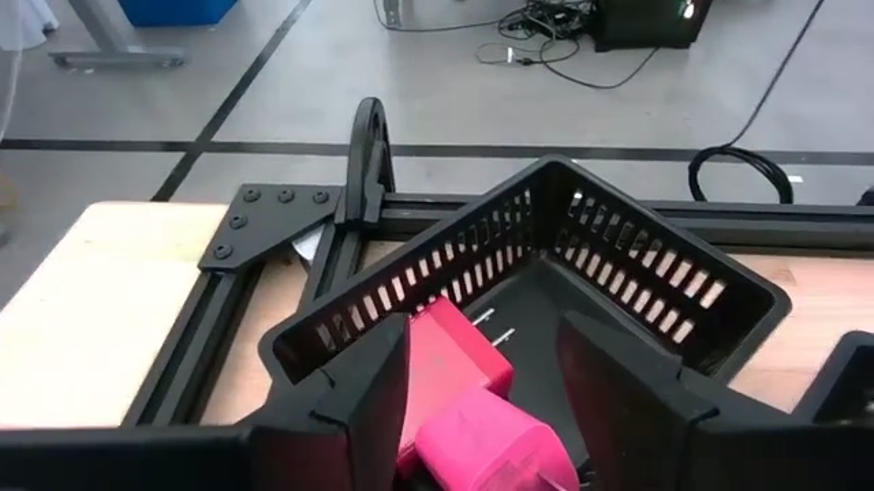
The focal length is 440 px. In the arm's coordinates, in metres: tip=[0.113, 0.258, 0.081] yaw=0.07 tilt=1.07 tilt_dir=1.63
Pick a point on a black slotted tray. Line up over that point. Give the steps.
Black slotted tray: at (642, 266)
Going straight down, the gripper lands at: (471, 396)
Error right in the picture ≈ 0.079 m
Error up in the picture ≈ 0.064 m
Picture right, in the arm's axes = (cos(yaw), sin(yaw)) = (cos(0.07), sin(0.07)) = (0.998, 0.070)
Picture up, in the arm's axes = (-sin(yaw), cos(yaw)) = (-0.070, 0.998)
Move = error right · picture right + error up · picture up = 0.079 · (0.998, 0.070) + 0.064 · (-0.070, 0.998) = (0.074, 0.069) m
Target = tip + move = (0.113, 0.258) + (0.074, 0.069) = (0.187, 0.327) m
Distance to move = √(0.074² + 0.069²) = 0.101 m
Lined up to begin with (within 0.02 m)? 0.101 ≥ 0.02, so no
